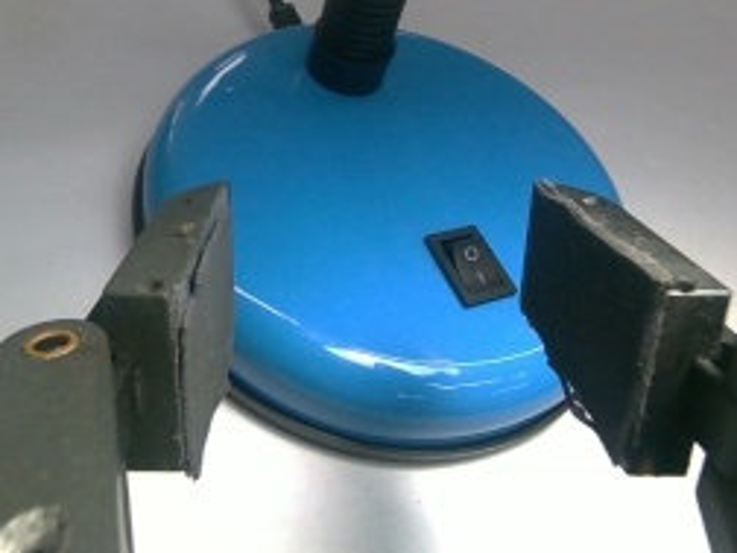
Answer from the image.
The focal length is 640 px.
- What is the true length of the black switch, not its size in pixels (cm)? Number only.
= 2.0
